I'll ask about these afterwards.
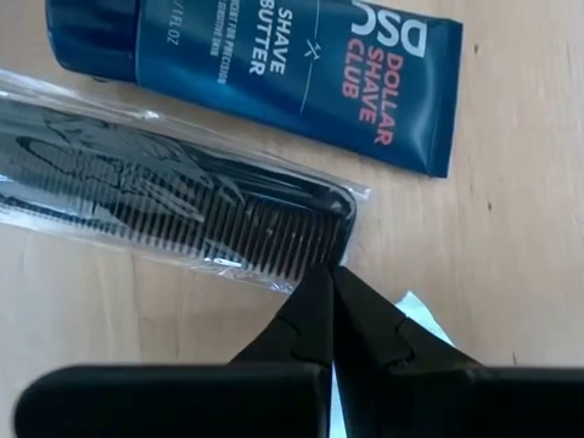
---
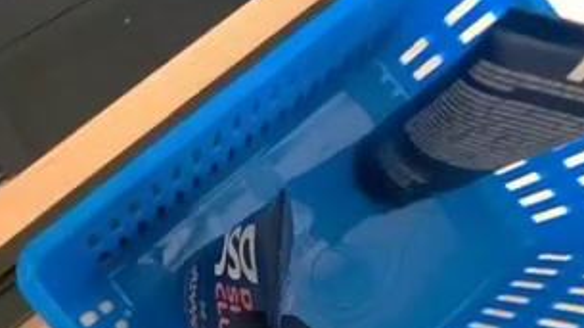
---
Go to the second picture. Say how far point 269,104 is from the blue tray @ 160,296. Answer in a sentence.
The estimated distance from the blue tray @ 160,296 to point 269,104 is 68 millimeters.
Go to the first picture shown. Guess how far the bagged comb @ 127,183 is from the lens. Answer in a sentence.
The distance between the camera and the bagged comb @ 127,183 comes out to 98 millimeters.
